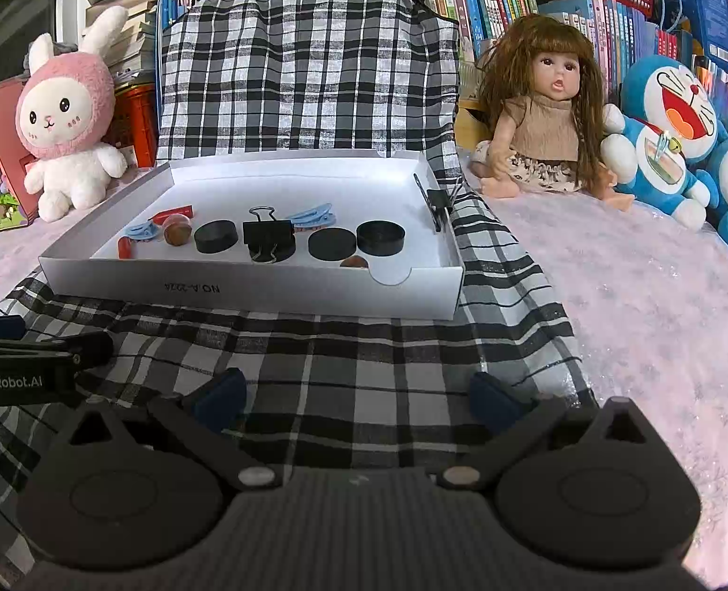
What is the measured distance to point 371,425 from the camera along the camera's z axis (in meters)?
0.14

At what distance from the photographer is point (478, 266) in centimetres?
23.4

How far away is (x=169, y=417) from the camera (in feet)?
0.24

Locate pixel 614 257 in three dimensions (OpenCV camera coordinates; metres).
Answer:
(0.224, -0.033, 0.255)

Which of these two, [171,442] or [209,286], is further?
[209,286]

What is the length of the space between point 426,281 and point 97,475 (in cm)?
15.9

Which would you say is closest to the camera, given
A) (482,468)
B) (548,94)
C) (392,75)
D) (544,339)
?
(482,468)

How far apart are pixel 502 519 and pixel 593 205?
418mm

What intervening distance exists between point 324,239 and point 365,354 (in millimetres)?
105

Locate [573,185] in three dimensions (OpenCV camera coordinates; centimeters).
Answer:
(26.0, -13.5, 36.5)

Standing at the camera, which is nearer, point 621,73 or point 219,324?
point 219,324

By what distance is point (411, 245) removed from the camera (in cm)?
24.8

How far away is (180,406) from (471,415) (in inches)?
4.61

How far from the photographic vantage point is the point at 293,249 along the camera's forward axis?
0.787 feet

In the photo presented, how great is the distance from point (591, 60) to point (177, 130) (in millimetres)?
528

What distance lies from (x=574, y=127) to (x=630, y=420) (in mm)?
411

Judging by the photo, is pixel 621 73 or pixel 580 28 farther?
pixel 621 73

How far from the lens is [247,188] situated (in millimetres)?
344

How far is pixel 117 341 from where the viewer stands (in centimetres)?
17.0

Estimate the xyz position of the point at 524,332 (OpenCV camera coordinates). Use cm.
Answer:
(8.9, 2.1, 17.9)

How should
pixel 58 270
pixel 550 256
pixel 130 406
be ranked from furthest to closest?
pixel 550 256
pixel 58 270
pixel 130 406

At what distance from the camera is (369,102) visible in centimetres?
38.2

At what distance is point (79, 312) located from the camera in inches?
7.49
